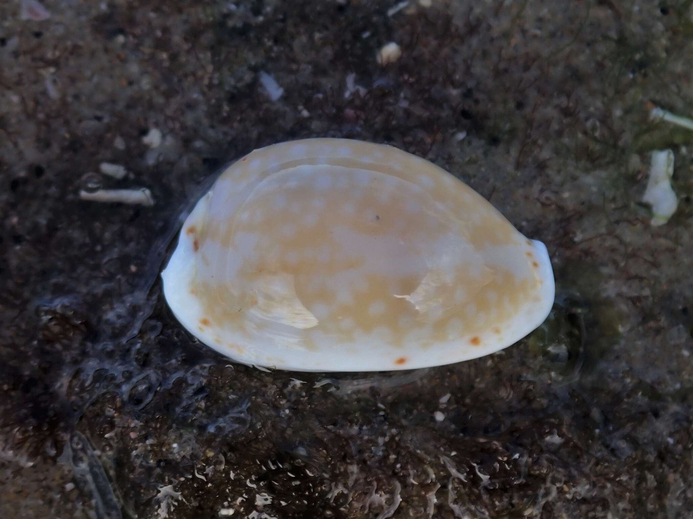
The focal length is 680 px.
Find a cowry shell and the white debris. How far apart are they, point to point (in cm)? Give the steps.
Cowry shell: at (353, 263), depth ≈ 3.2 cm
White debris: at (661, 188), depth ≈ 3.9 cm
Offset across the image ≈ 1.8 cm
Depth offset = 3.9 − 3.2 = 0.7 cm
Total distance = √(offset across the image² + depth offset²) = √(1.8² + 0.7²) = 1.9 cm
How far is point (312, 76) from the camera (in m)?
0.039
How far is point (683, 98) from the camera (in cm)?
4.0
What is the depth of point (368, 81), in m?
0.039
